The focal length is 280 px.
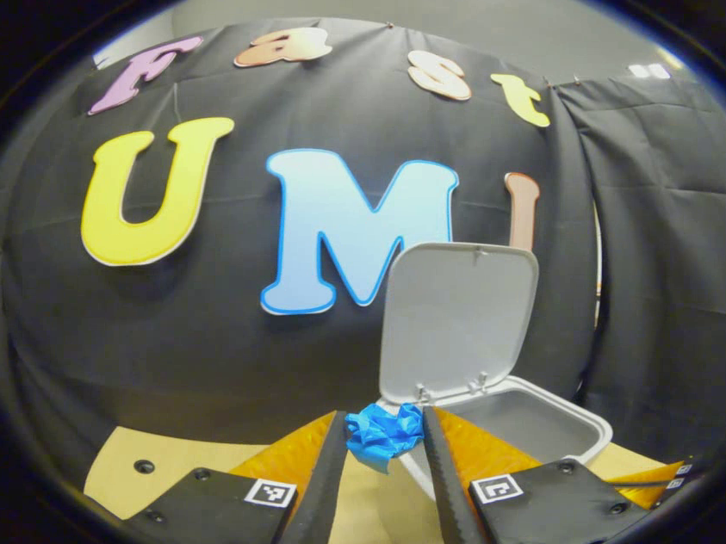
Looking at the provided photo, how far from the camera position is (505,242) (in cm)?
60.8

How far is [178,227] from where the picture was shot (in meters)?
0.405

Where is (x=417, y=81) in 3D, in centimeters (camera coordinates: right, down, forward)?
(14.0, -61.9, 58.3)

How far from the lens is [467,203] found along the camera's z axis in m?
0.581

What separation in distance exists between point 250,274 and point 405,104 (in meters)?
0.578

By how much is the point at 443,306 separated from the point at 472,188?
17.67 inches

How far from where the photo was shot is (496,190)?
0.606 m

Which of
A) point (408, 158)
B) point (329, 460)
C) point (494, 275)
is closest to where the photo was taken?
point (329, 460)

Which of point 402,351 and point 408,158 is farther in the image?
point 408,158

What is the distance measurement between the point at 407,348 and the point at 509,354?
13.8 cm

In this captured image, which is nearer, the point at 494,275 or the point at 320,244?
the point at 494,275

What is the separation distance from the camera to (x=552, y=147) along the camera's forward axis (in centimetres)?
64.5

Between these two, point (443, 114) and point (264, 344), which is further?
point (443, 114)

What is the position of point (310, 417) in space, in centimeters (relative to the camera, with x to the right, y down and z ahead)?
(-11.3, 33.7, 47.9)

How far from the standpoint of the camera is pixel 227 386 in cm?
43.4

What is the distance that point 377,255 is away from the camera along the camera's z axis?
1.643 ft

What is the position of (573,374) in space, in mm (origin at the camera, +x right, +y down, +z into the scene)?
(662, 359, 612)

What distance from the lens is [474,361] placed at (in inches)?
11.55

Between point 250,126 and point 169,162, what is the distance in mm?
187

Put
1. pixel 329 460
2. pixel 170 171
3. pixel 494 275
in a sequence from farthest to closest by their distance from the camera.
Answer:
1. pixel 170 171
2. pixel 494 275
3. pixel 329 460

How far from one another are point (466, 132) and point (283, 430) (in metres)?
0.917

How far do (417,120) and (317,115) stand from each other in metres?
0.241

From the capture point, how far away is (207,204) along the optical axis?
426mm
